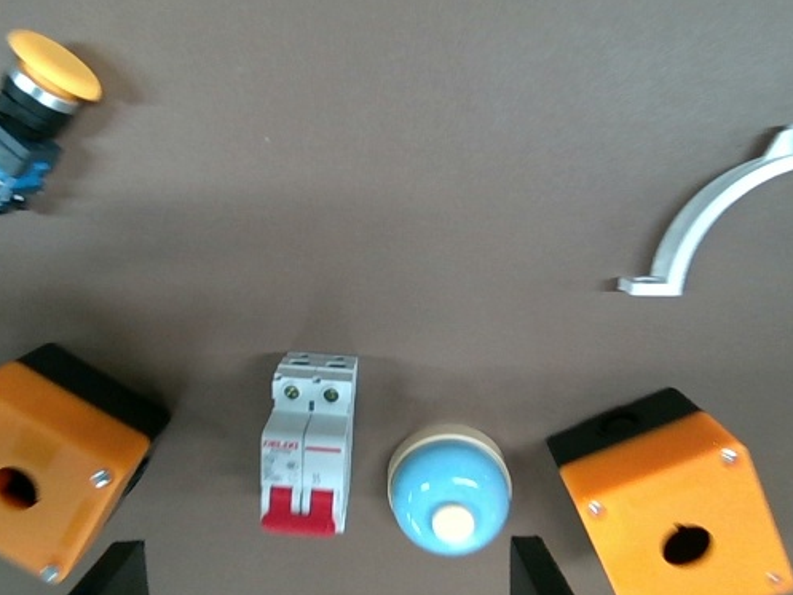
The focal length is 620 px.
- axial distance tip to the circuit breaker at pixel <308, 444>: 9.5 centimeters.
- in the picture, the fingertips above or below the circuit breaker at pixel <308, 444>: Below.
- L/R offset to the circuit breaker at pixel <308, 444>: Left 1.4 centimeters.
